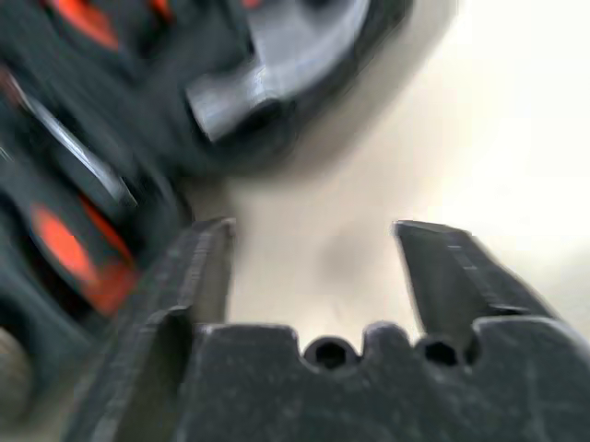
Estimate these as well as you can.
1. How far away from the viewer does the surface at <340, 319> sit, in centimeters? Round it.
About 13 centimeters.
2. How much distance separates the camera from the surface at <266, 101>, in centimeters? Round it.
About 14 centimeters.
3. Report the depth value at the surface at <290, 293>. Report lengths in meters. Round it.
About 0.14 meters.
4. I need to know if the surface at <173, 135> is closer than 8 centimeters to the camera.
No.
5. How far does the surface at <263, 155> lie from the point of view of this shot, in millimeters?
About 151 millimeters.
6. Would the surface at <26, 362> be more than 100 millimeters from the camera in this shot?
Yes.
